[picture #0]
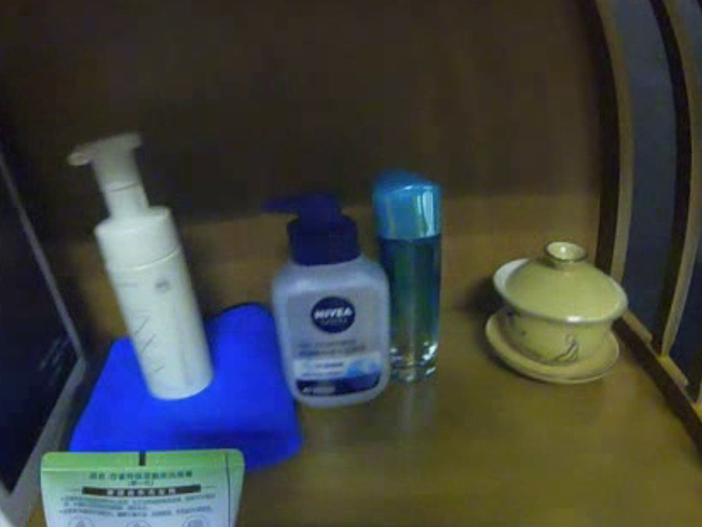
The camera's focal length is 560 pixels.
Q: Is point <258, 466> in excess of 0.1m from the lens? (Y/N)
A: Y
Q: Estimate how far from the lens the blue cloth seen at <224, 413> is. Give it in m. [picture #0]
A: 0.289
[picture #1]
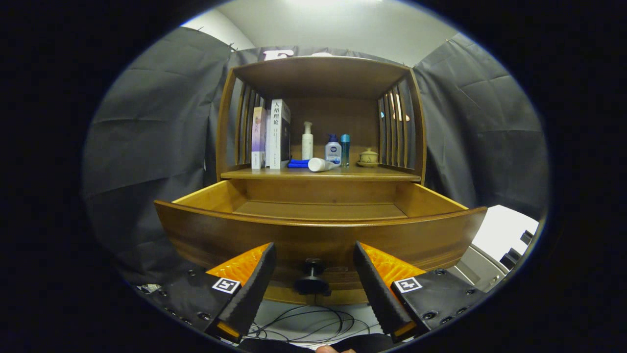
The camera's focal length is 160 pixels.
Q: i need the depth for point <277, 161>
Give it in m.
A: 0.496
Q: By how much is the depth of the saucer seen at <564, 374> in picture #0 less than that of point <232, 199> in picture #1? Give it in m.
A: 0.082
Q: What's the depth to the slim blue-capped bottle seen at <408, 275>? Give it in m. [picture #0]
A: 0.303
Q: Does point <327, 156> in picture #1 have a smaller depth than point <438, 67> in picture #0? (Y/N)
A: N
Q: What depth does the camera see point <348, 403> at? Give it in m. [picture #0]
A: 0.316
